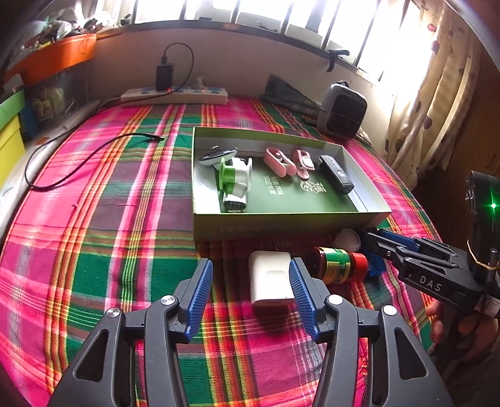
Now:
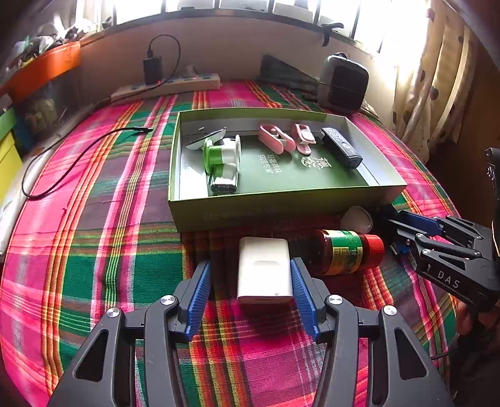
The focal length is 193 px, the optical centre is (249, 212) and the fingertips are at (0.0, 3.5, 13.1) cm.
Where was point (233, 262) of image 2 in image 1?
[242, 270]
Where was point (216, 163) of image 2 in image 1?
[228, 181]
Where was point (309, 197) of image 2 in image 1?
[307, 218]
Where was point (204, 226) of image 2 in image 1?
[219, 237]
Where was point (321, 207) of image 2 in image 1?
[317, 228]
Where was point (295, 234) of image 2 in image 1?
[295, 249]
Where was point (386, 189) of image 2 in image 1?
[373, 215]
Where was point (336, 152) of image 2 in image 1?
[331, 179]
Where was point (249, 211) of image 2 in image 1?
[258, 227]
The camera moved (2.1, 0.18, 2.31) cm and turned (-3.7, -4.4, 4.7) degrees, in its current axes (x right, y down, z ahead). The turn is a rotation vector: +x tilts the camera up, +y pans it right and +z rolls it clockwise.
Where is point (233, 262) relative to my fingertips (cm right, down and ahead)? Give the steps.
In image 1: (242, 270)
Lens distortion: small
Corrected for the turn = (242, 270) rotated by (3.7, 4.4, -4.7) degrees = (261, 256)
Disparity in x = 261 − 233 = 28 px
Pixels from centre = 261 − 249 = 12 px
Depth = (focal length × move right − pixels from centre × move ahead) / disparity = (193 × 2.1 − 12 × 2.31) / 28 = (405.3 − 27.72) / 28 = 377.58 / 28 = 13.5 cm
Right of the camera = (x − centre x) × depth / focal length = (233 − 249) × 13.5 / 193 = -1.1 cm
Down from the camera = (y − centre y) × depth / focal length = (262 − 212) × 13.5 / 193 = 3.5 cm
From the fingertips = (right, down, depth) − fingertips = (-1.1, 3.5, 13.5) − (0.0, 3.5, 13.1) = (-1.1, 0.0, 0.4) cm
Between the fingers? yes
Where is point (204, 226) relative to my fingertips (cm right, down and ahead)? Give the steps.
In image 1: (219, 237)
Lens distortion: small
Corrected for the turn = (219, 237) rotated by (3.7, 4.4, -4.7) degrees = (236, 226)
Disparity in x = 236 − 204 = 32 px
Pixels from centre = 236 − 249 = -13 px
Depth = (focal length × move right − pixels from centre × move ahead) / disparity = (193 × 2.1 − (-13) × 2.31) / 32 = (405.3 − (-30.03)) / 32 = 435.33 / 32 = 13.6 cm
Right of the camera = (x − centre x) × depth / focal length = (204 − 249) × 13.6 / 193 = -3.2 cm
Down from the camera = (y − centre y) × depth / focal length = (226 − 212) × 13.6 / 193 = 1.0 cm
From the fingertips = (right, down, depth) − fingertips = (-3.2, 1.0, 13.6) − (0.0, 3.5, 13.1) = (-3.2, -2.5, 0.5) cm
Between the fingers? no
